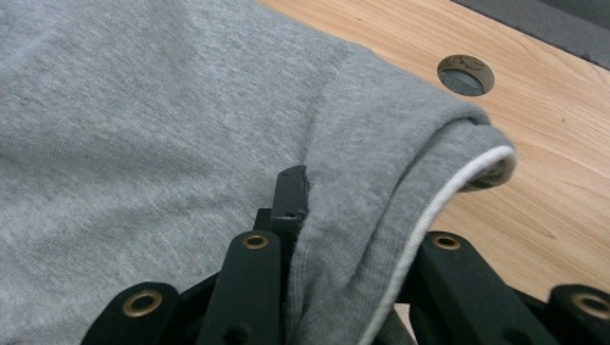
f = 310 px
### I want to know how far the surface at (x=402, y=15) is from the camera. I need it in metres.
The depth is 0.313 metres.

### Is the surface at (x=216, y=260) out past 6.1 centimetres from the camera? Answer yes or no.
yes

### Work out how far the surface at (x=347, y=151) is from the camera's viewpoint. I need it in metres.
0.091 metres, roughly.

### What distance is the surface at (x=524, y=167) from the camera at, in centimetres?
Approximately 23.5 centimetres.

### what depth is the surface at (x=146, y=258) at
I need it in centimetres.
The camera is 10.6 centimetres from the surface at (x=146, y=258).

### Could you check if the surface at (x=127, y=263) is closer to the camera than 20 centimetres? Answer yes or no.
yes

